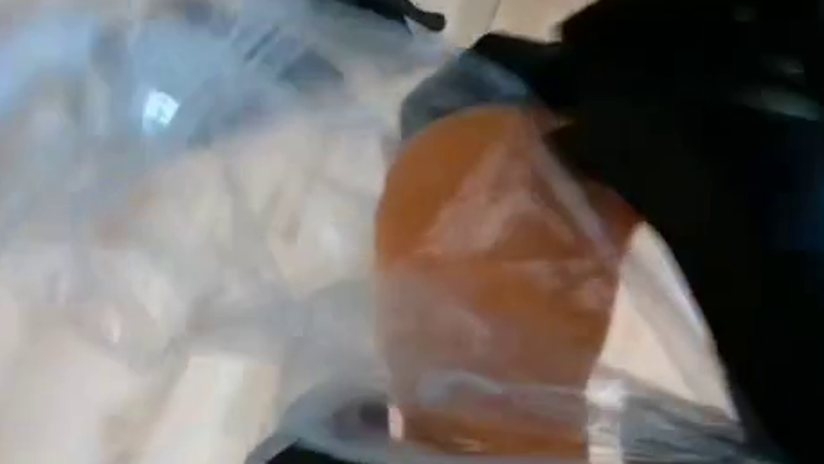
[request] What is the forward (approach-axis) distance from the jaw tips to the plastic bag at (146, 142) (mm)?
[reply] 328 mm.
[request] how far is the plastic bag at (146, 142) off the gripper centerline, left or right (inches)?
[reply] Left: 9.0 in.
